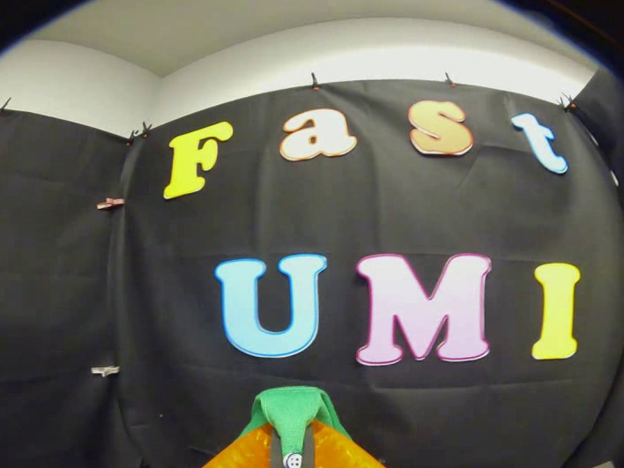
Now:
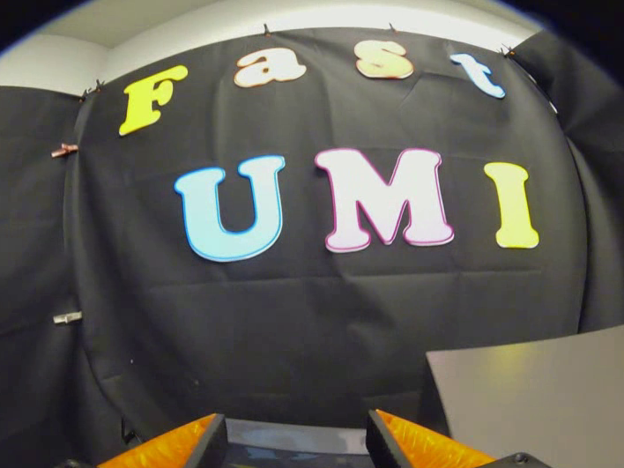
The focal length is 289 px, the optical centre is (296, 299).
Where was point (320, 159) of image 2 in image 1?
[362, 265]
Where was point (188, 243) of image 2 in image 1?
[224, 333]
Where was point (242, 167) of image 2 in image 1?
[283, 264]
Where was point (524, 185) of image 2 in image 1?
[574, 288]
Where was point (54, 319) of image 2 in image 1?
[92, 370]
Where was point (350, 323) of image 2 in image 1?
[369, 426]
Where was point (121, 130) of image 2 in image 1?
[165, 193]
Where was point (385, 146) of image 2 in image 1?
[433, 251]
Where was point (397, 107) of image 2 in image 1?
[451, 194]
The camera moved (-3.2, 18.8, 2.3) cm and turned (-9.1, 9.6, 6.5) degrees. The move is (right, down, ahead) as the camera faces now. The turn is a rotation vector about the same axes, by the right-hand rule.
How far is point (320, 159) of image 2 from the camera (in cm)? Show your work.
Same point in image 1: (362, 265)
Lens distortion: too large to triangulate
Depth by eye: about 68.0 cm
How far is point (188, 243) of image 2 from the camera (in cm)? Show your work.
Same point in image 1: (224, 333)
Lens distortion: too large to triangulate
Depth by eye: about 76.0 cm
